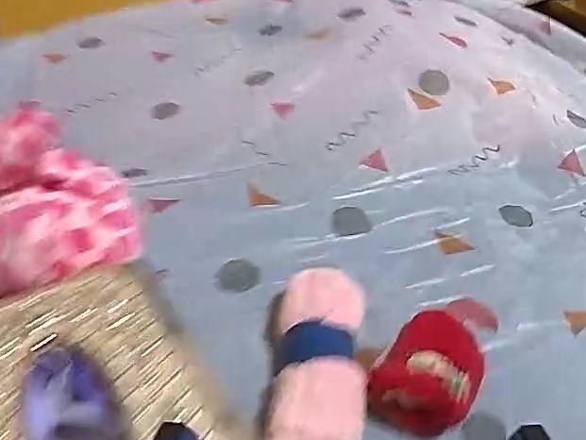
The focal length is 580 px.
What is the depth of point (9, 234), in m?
0.236
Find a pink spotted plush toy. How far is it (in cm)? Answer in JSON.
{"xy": [14, 220], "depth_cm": 23.8}
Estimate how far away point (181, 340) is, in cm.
23.6
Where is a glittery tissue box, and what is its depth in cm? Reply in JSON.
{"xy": [108, 422], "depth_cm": 19.7}
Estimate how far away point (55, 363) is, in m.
0.212
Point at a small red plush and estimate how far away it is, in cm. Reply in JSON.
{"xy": [426, 380], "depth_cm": 30.9}
